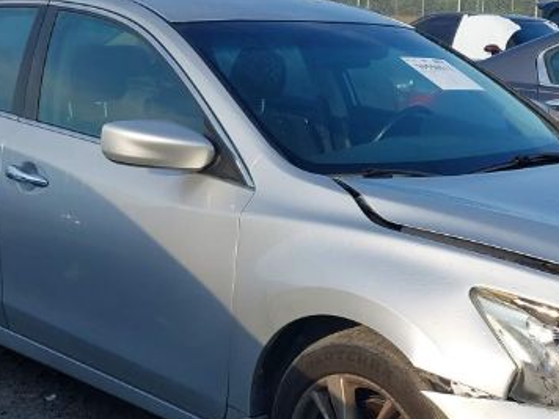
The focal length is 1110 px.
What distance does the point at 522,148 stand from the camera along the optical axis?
3838 millimetres

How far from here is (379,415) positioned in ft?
9.76

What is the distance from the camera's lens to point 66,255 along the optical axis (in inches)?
154

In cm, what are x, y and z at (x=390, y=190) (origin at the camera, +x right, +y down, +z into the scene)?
(32, -5, 321)

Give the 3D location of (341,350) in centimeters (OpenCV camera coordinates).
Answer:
(17, 38, 301)

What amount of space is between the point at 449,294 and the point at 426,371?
205mm

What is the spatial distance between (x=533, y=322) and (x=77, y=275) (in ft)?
5.80

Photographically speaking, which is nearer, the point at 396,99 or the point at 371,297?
the point at 371,297

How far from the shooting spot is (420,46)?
4406mm

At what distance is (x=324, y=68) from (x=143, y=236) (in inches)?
34.6

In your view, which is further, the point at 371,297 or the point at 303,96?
the point at 303,96

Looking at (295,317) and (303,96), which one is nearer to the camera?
(295,317)

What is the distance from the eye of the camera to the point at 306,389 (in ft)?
10.3

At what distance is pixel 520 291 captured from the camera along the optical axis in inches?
107

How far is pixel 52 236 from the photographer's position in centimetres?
396

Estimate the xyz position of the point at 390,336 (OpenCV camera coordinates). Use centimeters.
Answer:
(29, 33, 288)

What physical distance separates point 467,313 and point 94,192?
1.54m

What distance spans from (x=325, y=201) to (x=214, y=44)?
0.86 metres

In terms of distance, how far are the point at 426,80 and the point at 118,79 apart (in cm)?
110

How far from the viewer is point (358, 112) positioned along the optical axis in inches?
149

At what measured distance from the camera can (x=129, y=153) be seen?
341cm
